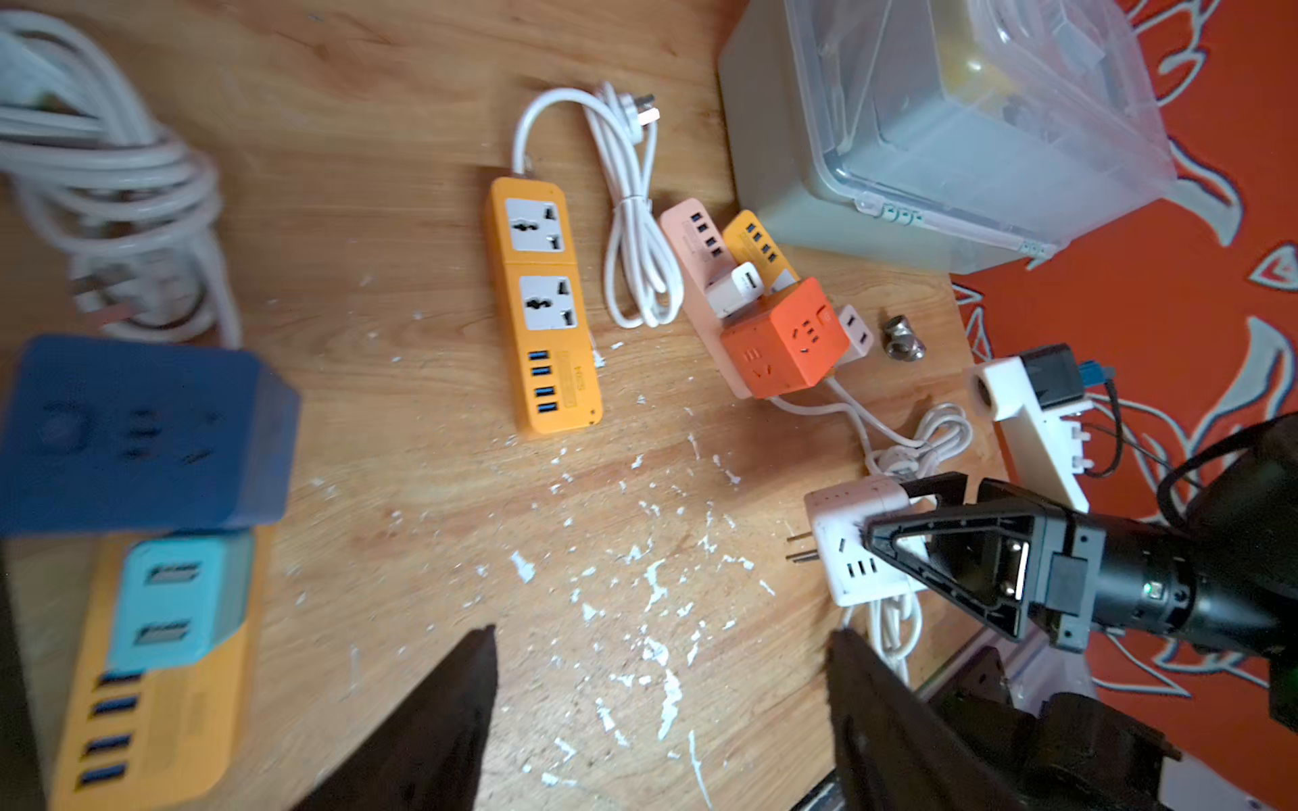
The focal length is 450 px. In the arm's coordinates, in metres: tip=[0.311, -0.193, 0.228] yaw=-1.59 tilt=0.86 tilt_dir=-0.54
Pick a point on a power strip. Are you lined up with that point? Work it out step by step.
Power strip: pixel (529, 238)
Where the gripper would land if it went straight down: (479, 564)
Offset right in the picture ≈ 0.008 m
Offset up in the picture ≈ 0.190 m
Picture right, in the arm's axes = (cos(yaw), sin(yaw)) = (cos(-1.59), sin(-1.59)) = (-0.019, -1.000)
Picture up, in the arm's axes = (-sin(yaw), cos(yaw)) = (1.000, -0.019)
Move = offset right * picture right + offset up * picture up = 0.008 * (-0.019, -1.000) + 0.190 * (1.000, -0.019) = (0.190, -0.012) m
Target = tip + move = (0.311, -0.193) + (0.190, -0.012) = (0.501, -0.205) m
Distance to move = sqrt(0.190^2 + (-0.012)^2) = 0.190 m
Lined up (within 0.02 m)? 0.190 >= 0.02, so no
